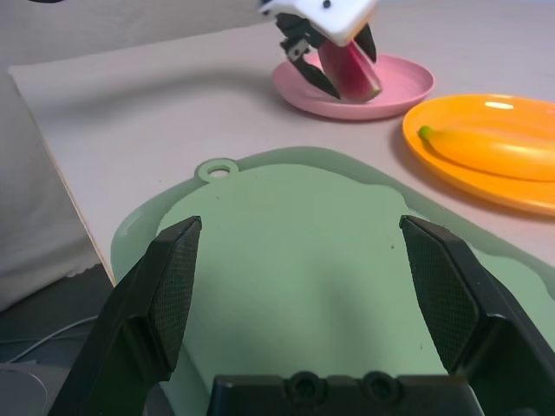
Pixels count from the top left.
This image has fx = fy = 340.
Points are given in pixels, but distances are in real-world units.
**Question:** Estimate the distance that separates the spot at (322, 38) and the spot at (525, 334). A rough figure will do. Tell me briefly.
**Answer:** About 33 centimetres, straight-line.

**Question:** is the spot at (296, 37) more distant from the lens than the spot at (120, 343)
**Answer:** Yes.

**Question:** Which is the far one, the spot at (322, 38) or the spot at (266, 295)? Answer in a sentence.
**Answer:** My answer is the spot at (322, 38).

**Question:** Tell me: the spot at (525, 334) or the spot at (365, 308), which is nearer the camera? Answer in a sentence.
**Answer:** The spot at (525, 334) is closest.

